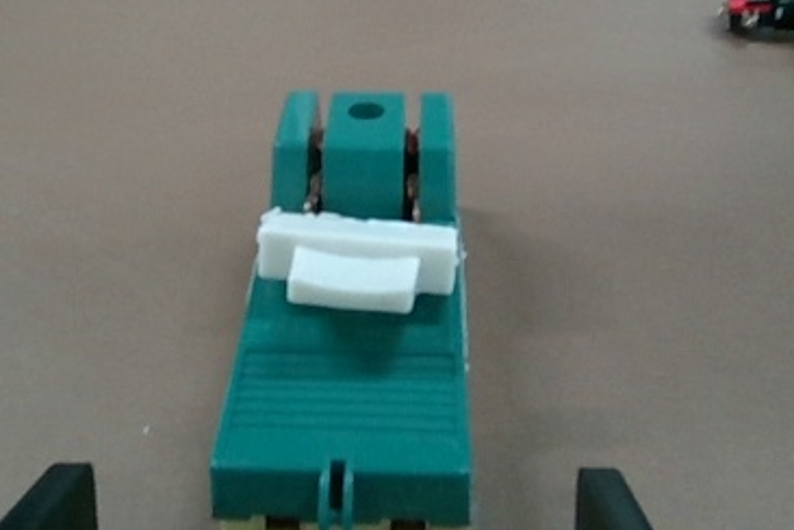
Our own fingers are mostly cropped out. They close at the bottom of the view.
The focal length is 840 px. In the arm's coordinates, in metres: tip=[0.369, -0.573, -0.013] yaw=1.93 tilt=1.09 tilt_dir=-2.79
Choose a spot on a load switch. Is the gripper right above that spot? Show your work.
Load switch: pixel (350, 363)
Going straight down, the gripper lands at: (335, 516)
Gap right in the picture ~ 0.004 m
Gap up in the picture ~ 0.009 m
Picture right, in the arm's axes = (cos(yaw), sin(yaw)) = (cos(1.93), sin(1.93)) = (-0.352, 0.936)
Picture up, in the arm's axes = (-sin(yaw), cos(yaw)) = (-0.936, -0.352)
Move = gap right * picture right + gap up * picture up = 0.004 * (-0.352, 0.936) + 0.009 * (-0.936, -0.352) = (-0.010, 0.001) m
Target = tip + move = (0.369, -0.573) + (-0.010, 0.001) = (0.359, -0.572) m
Distance to move = sqrt((-0.010)**2 + 0.001**2) = 0.010 m
Lined up (within 0.02 m)? 0.010 < 0.02, so yes
